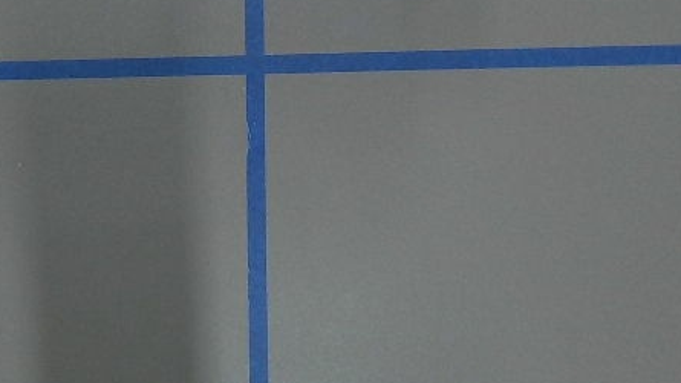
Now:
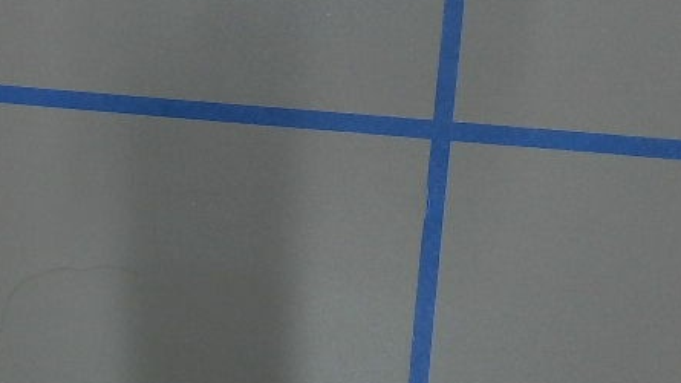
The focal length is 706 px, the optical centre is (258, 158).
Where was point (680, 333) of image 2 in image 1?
[500, 235]
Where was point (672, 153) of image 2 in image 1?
[475, 64]
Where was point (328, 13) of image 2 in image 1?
out of view
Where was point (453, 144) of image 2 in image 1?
[267, 77]
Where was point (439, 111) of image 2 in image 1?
[253, 45]
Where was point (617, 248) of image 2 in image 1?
[433, 161]
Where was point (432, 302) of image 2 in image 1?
[263, 234]
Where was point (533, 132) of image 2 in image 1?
[342, 57]
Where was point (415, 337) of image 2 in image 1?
[251, 270]
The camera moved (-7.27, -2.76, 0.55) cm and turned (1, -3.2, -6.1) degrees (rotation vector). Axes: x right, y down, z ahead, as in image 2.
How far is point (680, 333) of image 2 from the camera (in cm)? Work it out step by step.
Same point in image 1: (500, 235)
Lens distortion: small
Corrected for the turn = (500, 235) rotated by (-1, 3.2, 6.1) degrees = (535, 277)
Parallax in x = 535 − 680 = -145 px
Pixels from centre = 535 − 258 = 277 px
Depth = (focal length × move right − pixels from centre × move ahead) ÷ parallax = (706 × (-7.27) − 277 × 0.55) ÷ (-145) = (-5132.62 − 152.35) ÷ (-145) = -5284.97 ÷ (-145) = 36.4 cm
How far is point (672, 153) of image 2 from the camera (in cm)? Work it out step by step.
Same point in image 1: (475, 64)
Lens distortion: small
Corrected for the turn = (475, 64) rotated by (-1, 3.2, 6.1) degrees = (527, 101)
Parallax in x = 527 − 672 = -145 px
Pixels from centre = 527 − 258 = 269 px
Depth = (focal length × move right − pixels from centre × move ahead) ÷ parallax = (706 × (-7.27) − 269 × 0.55) ÷ (-145) = (-5132.62 − 147.95) ÷ (-145) = -5280.57 ÷ (-145) = 36.4 cm
